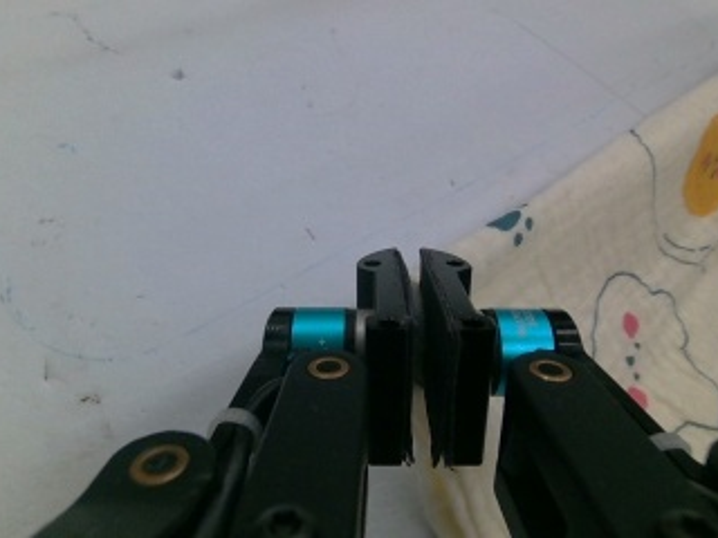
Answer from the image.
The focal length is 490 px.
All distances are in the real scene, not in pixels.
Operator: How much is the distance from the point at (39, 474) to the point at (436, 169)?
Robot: Around 168 mm.
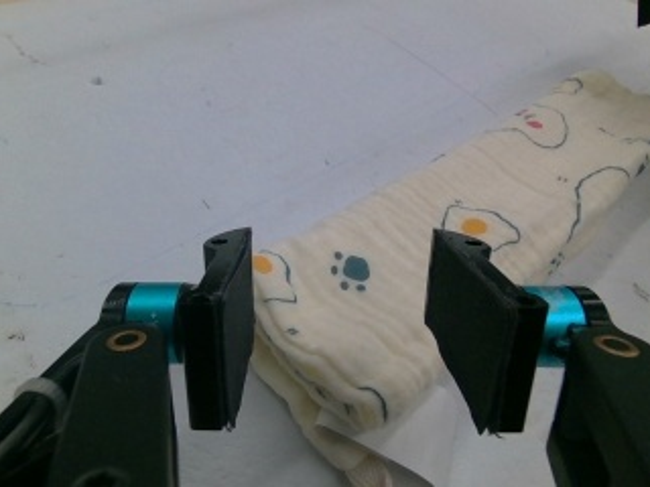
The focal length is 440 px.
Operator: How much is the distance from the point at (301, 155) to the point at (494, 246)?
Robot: Around 102 mm.
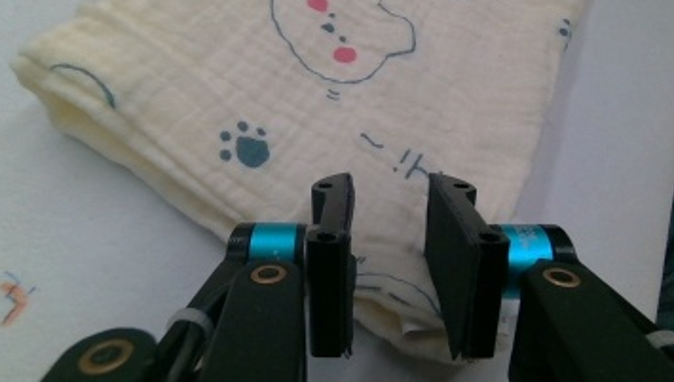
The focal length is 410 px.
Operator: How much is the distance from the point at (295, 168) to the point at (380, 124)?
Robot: Around 33 mm.
